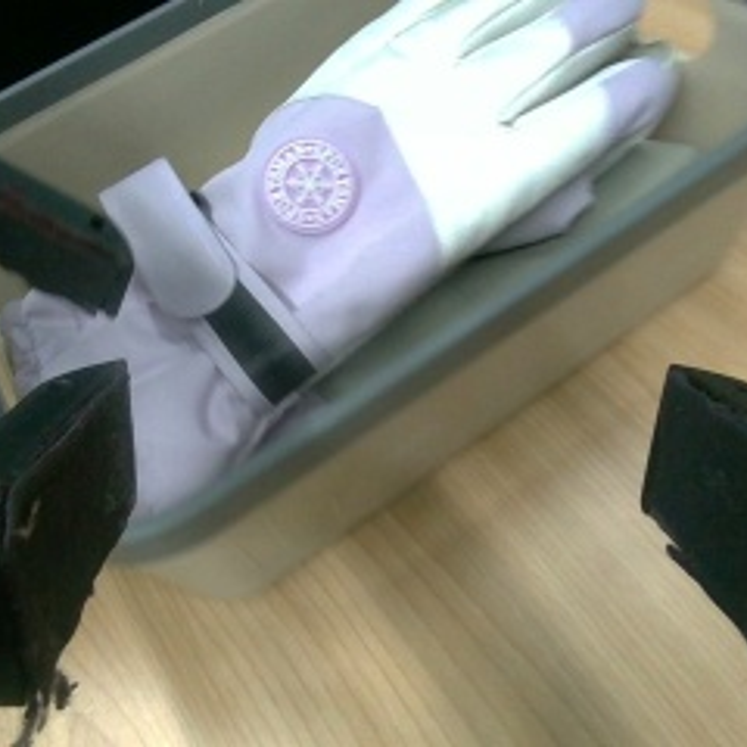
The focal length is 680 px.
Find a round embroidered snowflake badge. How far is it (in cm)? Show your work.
Pixel: (306, 172)
Edges: (266, 186), (356, 186)
Size in the image = 356 − 266 = 90 px
True size ≈ 2.8 cm
Depth = focal length × true size ÷ size in the image = 680 × 2.8 ÷ 90 = 21.2 cm
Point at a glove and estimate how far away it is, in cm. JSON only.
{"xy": [437, 147], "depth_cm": 20.5}
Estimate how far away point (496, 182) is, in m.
0.196
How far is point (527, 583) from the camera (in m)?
0.209
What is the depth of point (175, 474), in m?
0.178
